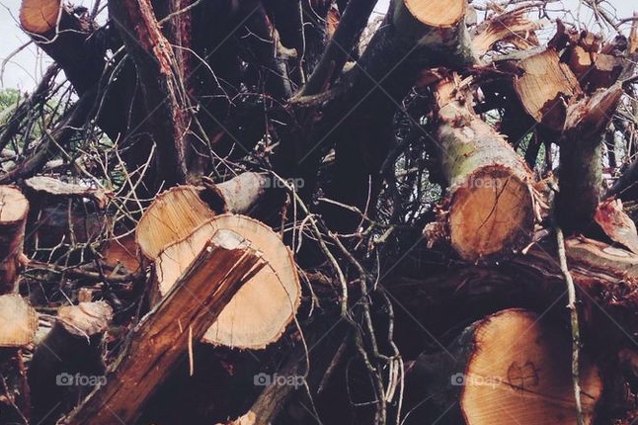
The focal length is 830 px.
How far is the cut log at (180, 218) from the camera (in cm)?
306.6
